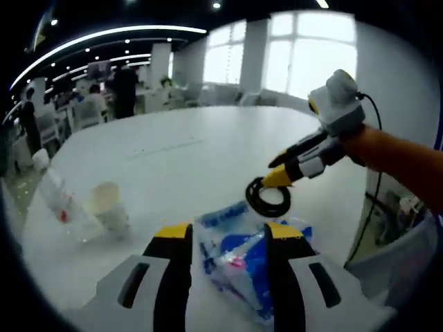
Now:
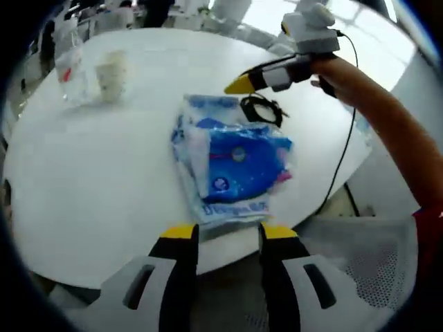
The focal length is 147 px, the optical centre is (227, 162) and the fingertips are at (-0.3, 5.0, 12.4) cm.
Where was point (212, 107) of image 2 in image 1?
[226, 221]
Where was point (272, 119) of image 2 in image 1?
[280, 200]
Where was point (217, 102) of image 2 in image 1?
[228, 213]
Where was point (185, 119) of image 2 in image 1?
[208, 244]
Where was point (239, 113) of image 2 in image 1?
[252, 214]
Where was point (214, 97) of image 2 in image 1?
[224, 210]
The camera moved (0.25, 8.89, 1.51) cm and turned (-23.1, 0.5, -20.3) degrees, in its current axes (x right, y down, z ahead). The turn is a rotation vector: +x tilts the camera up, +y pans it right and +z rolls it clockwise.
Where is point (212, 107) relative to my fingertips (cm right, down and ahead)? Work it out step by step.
In image 1: (226, 221)
Lens distortion: too large to triangulate
Depth ≈ 23.9 cm
Right of the camera ≈ -2.5 cm
Down from the camera ≈ -9.3 cm
Offset = (right, down, depth) - fingertips = (-2.5, -9.3, 23.9) - (-0.3, 5.0, 12.4) = (-2.2, -14.3, 11.5) cm
Between the fingers? no
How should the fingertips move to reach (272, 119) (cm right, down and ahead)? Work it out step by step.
In image 1: (280, 200)
Lens distortion: too large to triangulate
Depth ≈ 31.8 cm
Right of the camera ≈ 10.4 cm
Down from the camera ≈ -9.9 cm
Offset = (right, down, depth) - fingertips = (10.4, -9.9, 31.8) - (-0.3, 5.0, 12.4) = (10.7, -14.9, 19.4) cm
Between the fingers? no
